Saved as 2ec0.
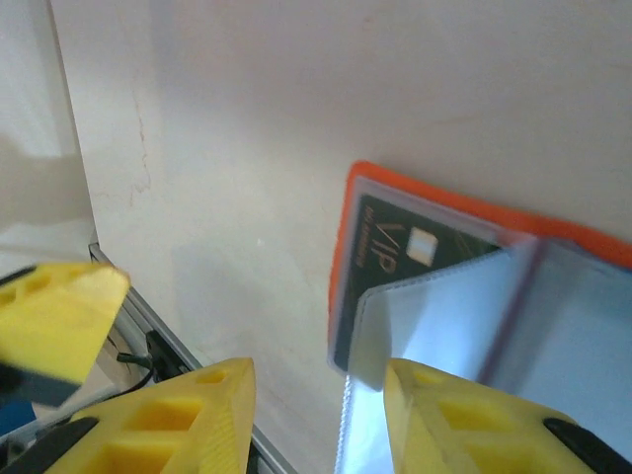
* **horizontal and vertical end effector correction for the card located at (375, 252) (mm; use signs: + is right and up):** +21, +1
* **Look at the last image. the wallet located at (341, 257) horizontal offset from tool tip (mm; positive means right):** +9
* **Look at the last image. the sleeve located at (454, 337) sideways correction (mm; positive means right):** +45
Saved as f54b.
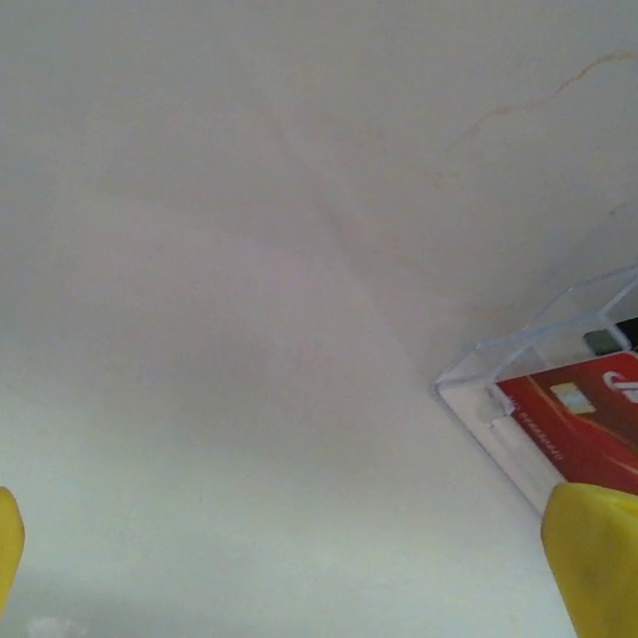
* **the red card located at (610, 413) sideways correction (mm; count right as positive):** +91
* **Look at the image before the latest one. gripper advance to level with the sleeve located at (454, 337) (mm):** 32
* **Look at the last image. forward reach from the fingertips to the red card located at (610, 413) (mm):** 49
